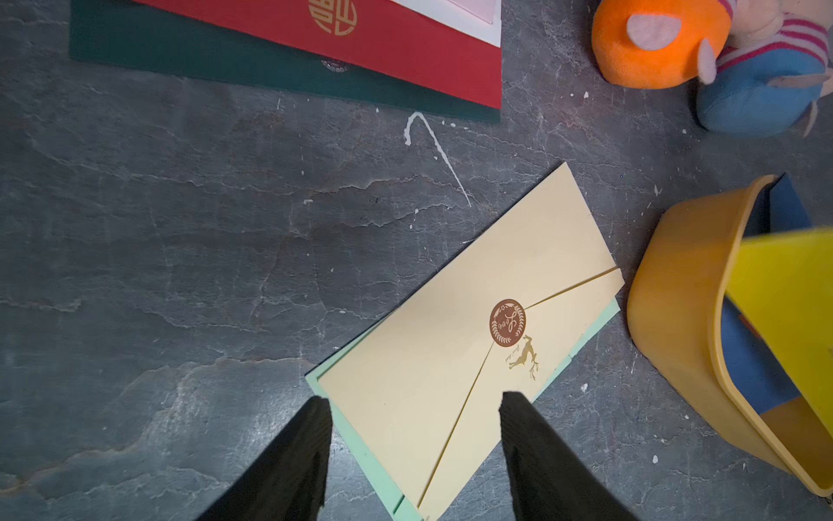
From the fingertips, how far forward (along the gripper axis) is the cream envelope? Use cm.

about 7.9 cm

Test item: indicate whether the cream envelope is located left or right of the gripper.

right

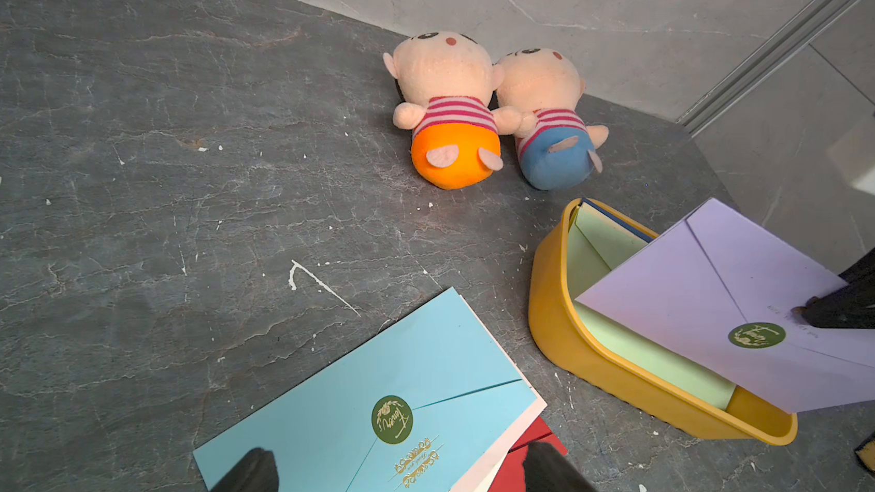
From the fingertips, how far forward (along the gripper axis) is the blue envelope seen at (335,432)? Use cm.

about 10.0 cm

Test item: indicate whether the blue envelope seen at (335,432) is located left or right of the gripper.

left

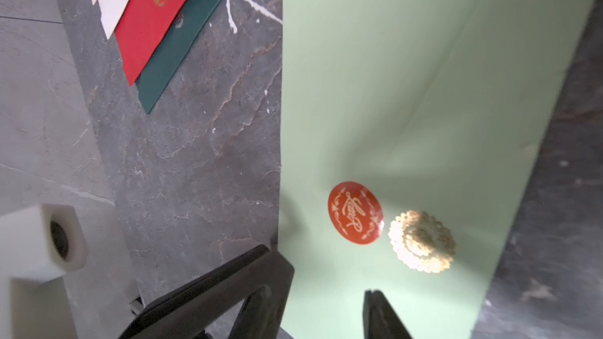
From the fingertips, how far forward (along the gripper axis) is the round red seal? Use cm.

about 3.9 cm

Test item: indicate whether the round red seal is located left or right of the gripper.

right

